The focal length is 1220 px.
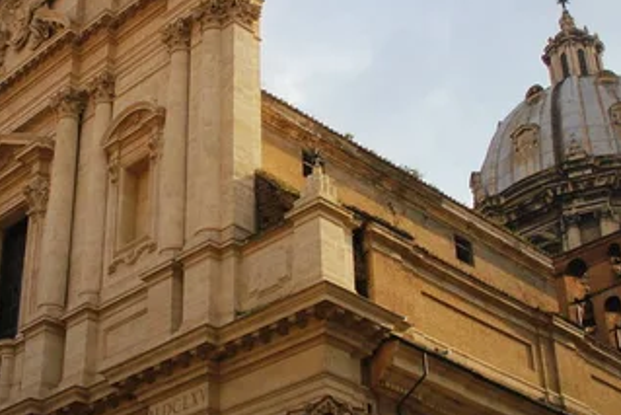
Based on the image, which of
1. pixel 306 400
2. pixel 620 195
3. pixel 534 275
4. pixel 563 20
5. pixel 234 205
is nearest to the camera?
pixel 306 400

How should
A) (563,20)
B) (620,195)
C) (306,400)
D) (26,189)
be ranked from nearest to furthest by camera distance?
(306,400) < (26,189) < (620,195) < (563,20)

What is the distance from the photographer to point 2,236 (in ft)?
81.3

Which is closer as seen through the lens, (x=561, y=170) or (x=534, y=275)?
(x=534, y=275)

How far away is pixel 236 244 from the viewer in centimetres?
1827

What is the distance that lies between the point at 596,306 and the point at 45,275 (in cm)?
1390

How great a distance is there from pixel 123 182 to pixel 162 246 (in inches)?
98.9

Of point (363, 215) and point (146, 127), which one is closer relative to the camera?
point (363, 215)

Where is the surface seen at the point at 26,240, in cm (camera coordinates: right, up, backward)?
(-559, -66, -2371)

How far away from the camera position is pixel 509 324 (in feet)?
65.9

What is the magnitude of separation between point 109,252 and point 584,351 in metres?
8.36

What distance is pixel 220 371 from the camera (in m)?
17.4

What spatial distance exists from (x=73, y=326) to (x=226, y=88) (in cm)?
478

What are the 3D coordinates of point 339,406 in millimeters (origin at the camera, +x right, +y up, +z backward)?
(364, -2527, -15736)

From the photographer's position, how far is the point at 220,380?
57.0 feet

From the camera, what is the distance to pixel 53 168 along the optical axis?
889 inches

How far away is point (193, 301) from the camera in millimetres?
18152

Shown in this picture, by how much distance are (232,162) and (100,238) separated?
3.36 m

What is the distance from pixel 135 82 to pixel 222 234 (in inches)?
196

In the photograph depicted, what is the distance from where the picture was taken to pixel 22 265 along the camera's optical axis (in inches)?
935

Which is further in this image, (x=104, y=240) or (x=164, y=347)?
(x=104, y=240)

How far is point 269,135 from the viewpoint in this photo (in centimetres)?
2131

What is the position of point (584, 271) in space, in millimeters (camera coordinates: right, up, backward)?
(6638, -1548, -30364)
